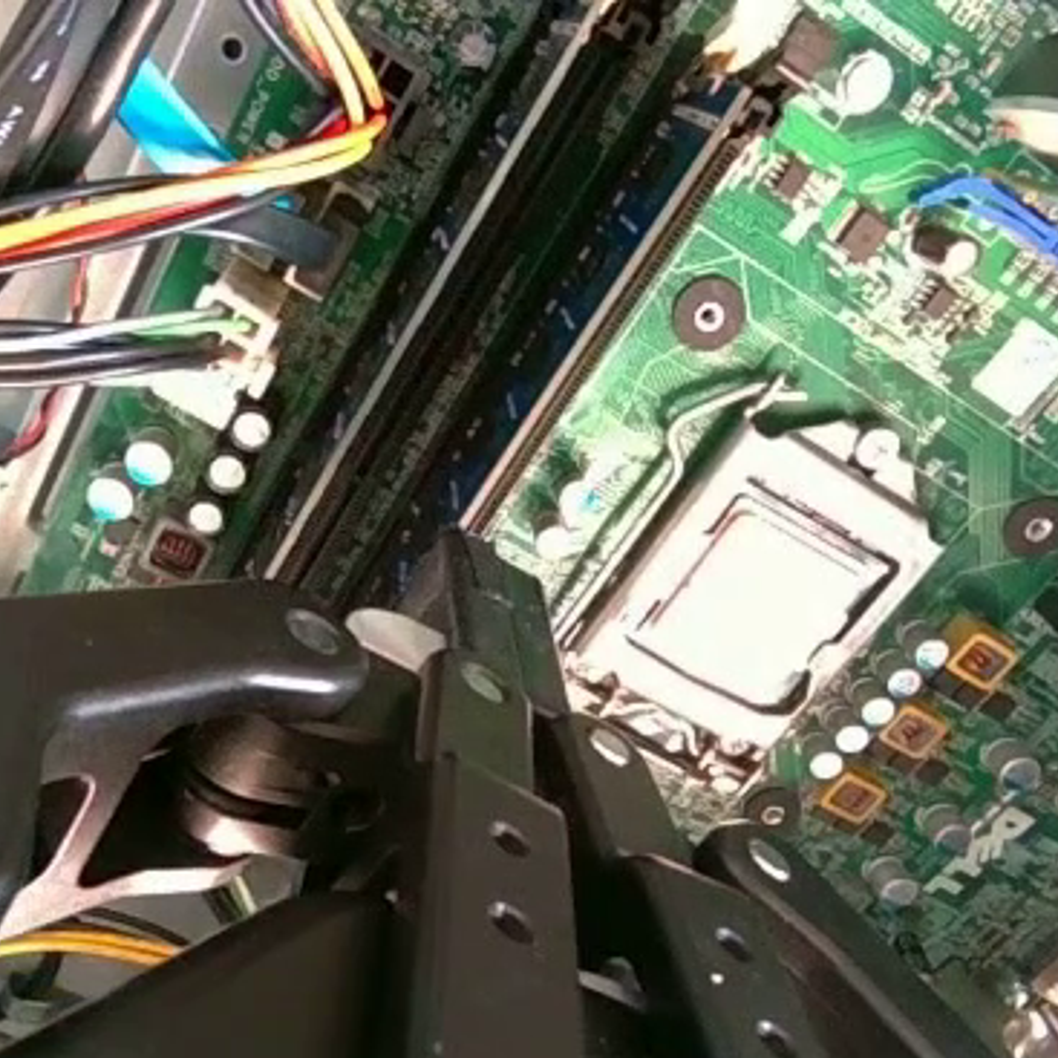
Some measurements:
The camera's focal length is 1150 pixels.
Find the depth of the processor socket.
About 20.1 centimetres.
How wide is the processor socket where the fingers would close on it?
About 5.4 centimetres.
